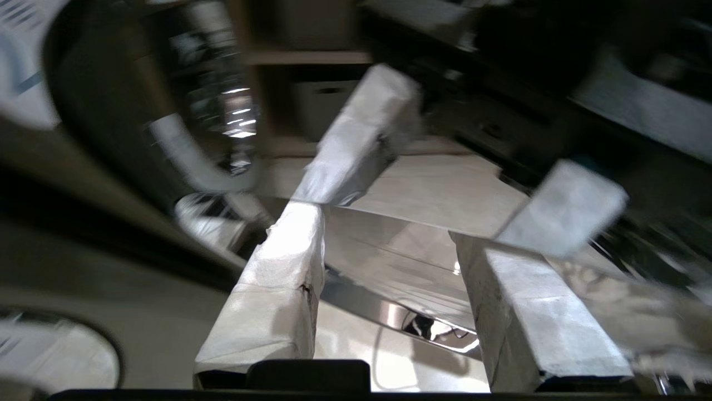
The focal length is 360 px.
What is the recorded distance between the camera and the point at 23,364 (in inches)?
14.06

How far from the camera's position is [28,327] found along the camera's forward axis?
13.84 inches

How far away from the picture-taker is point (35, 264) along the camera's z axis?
33.9cm

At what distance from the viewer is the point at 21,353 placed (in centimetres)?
35.2

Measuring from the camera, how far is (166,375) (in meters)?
0.55

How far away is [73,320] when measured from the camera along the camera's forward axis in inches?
15.42

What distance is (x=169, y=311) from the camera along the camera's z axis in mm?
513
